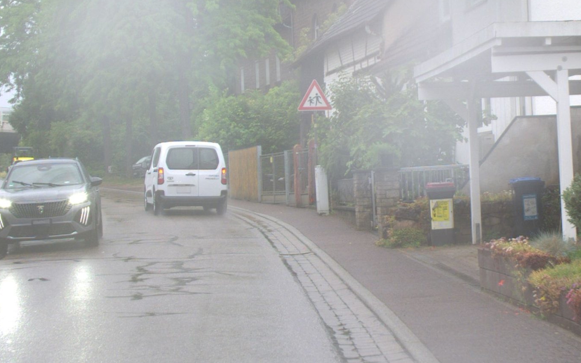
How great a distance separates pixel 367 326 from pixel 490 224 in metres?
8.53

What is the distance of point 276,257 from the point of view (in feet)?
68.5

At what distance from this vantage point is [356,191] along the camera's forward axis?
3027 centimetres

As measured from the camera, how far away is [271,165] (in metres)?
43.2

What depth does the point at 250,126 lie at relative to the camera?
5127 centimetres

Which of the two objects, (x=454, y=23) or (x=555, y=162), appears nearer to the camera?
(x=555, y=162)

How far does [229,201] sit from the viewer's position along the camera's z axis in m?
34.9

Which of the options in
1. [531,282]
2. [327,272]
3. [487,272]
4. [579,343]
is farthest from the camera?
[327,272]

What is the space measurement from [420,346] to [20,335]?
361 cm

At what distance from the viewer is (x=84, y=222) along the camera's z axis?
2468cm

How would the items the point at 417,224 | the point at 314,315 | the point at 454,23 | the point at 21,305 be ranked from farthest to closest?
1. the point at 454,23
2. the point at 417,224
3. the point at 21,305
4. the point at 314,315

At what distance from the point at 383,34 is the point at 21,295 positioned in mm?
25999

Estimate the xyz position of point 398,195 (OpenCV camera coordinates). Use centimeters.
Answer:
(167, 21, 2275)

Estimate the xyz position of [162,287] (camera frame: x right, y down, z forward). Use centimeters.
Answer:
(-143, 118, 1646)

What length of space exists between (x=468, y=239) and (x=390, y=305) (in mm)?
7703

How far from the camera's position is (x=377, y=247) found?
73.1ft

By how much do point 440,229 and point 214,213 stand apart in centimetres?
1362

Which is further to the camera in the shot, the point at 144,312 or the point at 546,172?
the point at 546,172

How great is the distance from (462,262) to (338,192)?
45.1ft

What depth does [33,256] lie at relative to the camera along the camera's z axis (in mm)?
22770

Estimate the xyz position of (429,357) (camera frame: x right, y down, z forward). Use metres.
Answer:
(1.02, 1.28, 10.71)

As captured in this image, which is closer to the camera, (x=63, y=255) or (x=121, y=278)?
(x=121, y=278)

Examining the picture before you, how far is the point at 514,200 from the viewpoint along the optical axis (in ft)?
72.4
